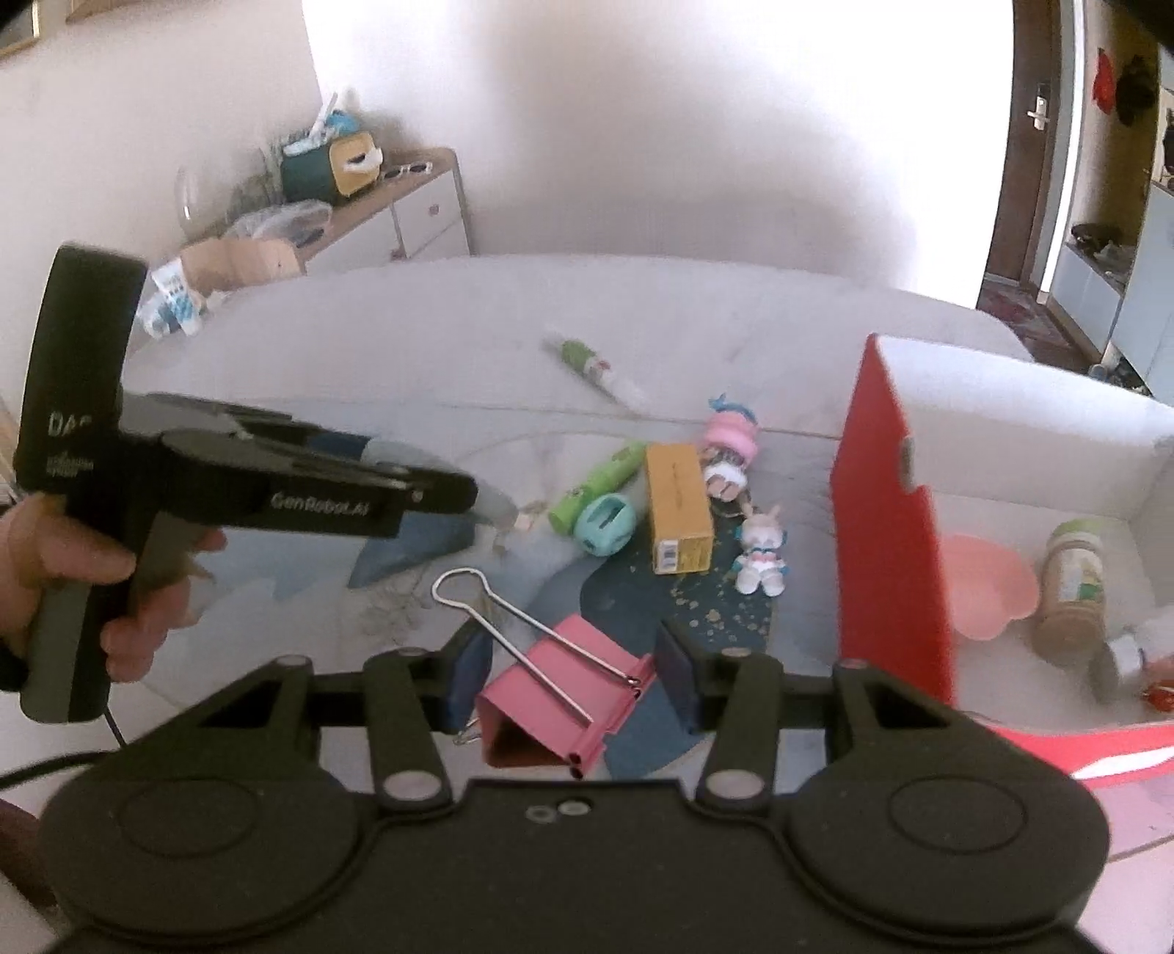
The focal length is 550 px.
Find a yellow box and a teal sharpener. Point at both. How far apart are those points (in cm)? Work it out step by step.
Yellow box: at (677, 506), depth ≈ 27.7 cm
Teal sharpener: at (602, 525), depth ≈ 29.6 cm
Difference across the image ≈ 3.9 cm
Depth difference = 29.6 - 27.7 = 1.9 cm
Total distance = √(difference across the image² + depth difference²) = √(3.9² + 1.9²) = 4.3 cm
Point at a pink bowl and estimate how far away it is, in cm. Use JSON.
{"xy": [987, 584], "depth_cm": 22.2}
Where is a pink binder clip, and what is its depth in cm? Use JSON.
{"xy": [540, 701], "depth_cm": 12.3}
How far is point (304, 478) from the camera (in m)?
0.152
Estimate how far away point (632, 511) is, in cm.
29.8
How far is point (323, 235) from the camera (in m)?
0.764
